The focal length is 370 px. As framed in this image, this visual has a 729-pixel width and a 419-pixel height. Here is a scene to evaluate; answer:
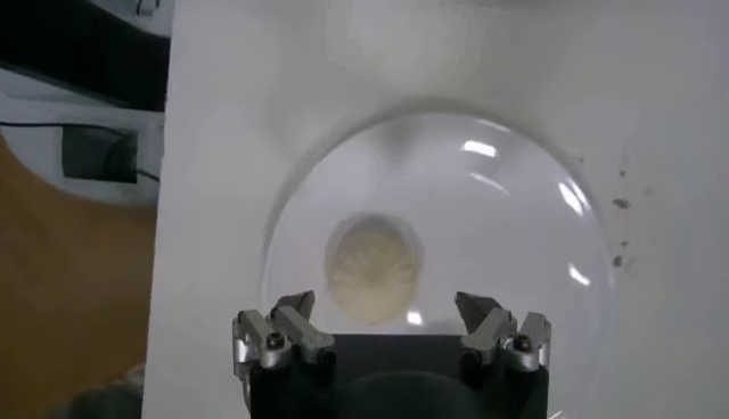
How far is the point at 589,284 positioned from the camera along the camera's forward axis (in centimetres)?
35.4

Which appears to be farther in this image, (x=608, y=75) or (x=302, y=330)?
(x=608, y=75)

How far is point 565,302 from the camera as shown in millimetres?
352

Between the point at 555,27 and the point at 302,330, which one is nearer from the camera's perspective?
the point at 302,330

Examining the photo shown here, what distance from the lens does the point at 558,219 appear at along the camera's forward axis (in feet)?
1.158

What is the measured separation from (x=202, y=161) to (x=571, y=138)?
0.352m

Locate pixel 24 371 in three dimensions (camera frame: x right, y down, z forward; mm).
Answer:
(-938, 437, 1012)

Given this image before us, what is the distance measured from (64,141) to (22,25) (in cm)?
28.5

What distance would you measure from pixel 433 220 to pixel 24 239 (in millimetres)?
1195

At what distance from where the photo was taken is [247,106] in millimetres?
348

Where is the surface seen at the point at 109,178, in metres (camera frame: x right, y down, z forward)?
(-0.586, -0.075, 0.837)

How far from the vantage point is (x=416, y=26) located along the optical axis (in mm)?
355

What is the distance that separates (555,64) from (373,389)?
357 millimetres

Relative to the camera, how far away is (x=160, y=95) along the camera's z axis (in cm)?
84.1

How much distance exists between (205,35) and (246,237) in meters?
0.193

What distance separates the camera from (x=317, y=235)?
13.52 inches

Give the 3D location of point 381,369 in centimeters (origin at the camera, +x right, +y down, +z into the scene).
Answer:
(0.5, 6.1, 14.3)

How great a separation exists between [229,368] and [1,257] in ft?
3.577

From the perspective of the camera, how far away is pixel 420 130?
1.129 feet

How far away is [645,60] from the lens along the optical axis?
0.364 m
